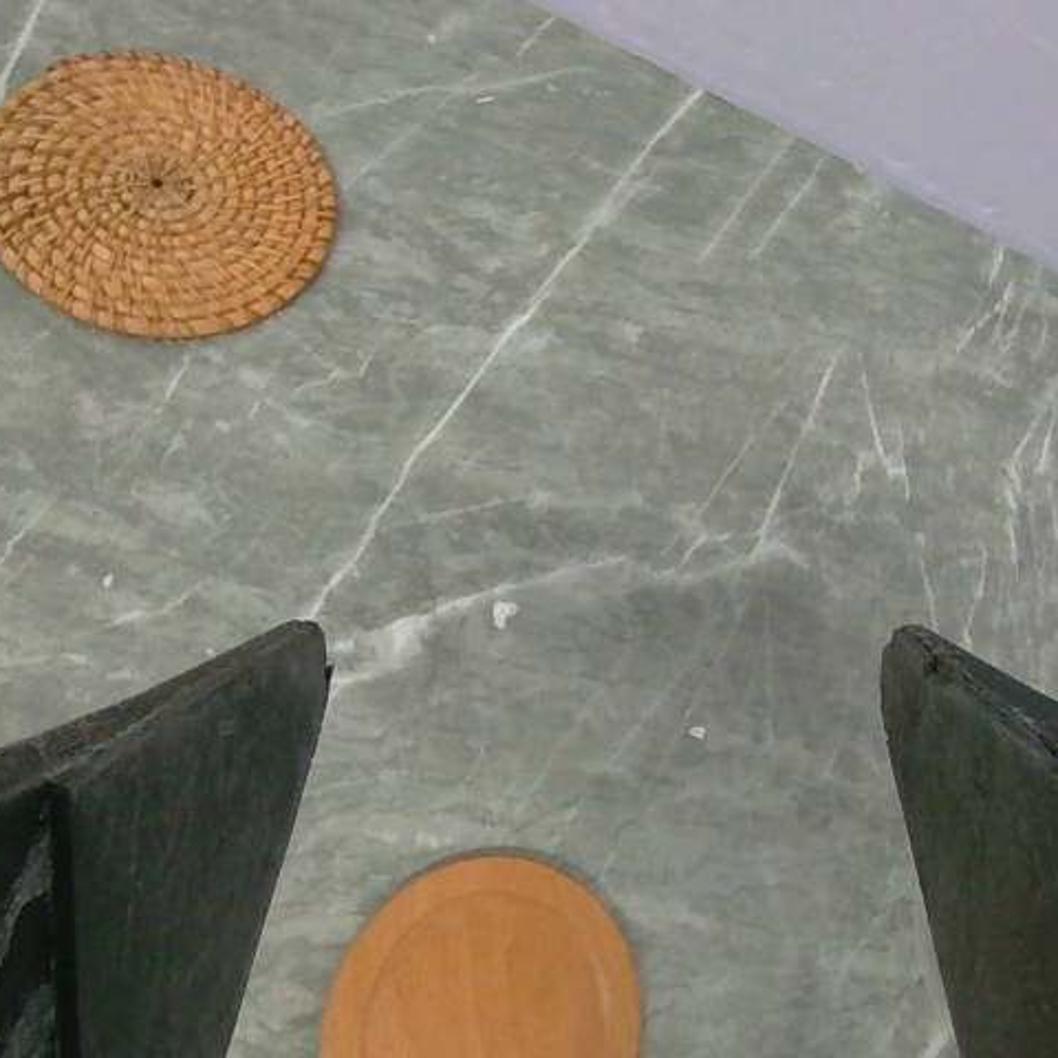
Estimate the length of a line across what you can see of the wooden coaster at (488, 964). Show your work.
Physical size ~ 8.3 cm
Edges: (344, 956), (631, 956)
Apparent size = 631 - 344 = 287 px
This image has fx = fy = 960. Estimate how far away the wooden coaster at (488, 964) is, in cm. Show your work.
Depth = focal length * physical size / apparent size = 960 * 8.3 / 287 = 27.8 cm
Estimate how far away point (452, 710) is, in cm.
29.5
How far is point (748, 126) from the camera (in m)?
0.42
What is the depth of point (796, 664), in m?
0.34
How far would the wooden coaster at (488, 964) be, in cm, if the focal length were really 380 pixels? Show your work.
Depth = focal length * physical size / apparent size = 380 * 8.3 / 287 = 11.0 cm
